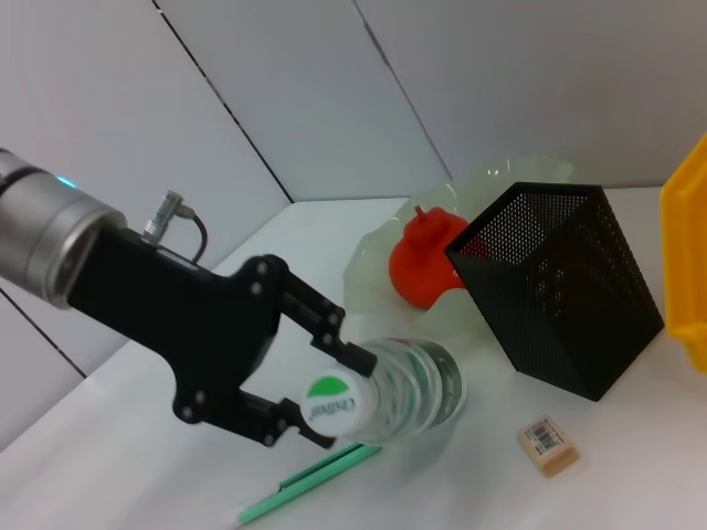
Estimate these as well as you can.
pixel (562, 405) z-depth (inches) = 16.4
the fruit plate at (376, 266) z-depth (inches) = 24.3
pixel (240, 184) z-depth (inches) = 41.0
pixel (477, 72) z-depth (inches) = 23.9
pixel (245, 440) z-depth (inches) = 22.9
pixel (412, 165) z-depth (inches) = 30.7
